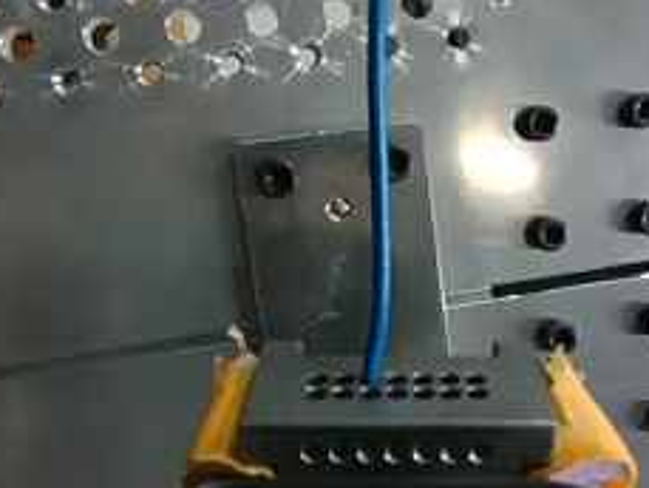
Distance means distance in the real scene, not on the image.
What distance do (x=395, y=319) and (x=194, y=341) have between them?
54mm

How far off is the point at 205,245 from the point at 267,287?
0.020m

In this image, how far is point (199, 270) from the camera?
0.742ft

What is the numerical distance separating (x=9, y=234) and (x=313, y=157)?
0.256 ft

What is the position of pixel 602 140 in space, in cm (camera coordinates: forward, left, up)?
(23.3, -7.7, 2.9)

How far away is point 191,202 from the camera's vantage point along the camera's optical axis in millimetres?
224

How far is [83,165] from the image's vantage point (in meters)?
0.220

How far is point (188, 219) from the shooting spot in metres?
0.224

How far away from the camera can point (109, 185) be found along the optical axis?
0.221m

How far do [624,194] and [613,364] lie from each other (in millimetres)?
49

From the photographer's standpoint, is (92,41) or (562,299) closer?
(92,41)

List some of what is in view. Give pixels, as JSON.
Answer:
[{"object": "cable", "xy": [384, 188]}, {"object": "connector", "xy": [398, 432]}]

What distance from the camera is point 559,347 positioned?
238mm

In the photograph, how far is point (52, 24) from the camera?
21.6 centimetres

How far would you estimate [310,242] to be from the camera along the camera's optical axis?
223 millimetres

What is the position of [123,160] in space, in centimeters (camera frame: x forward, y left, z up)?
(22.1, 5.1, 2.1)
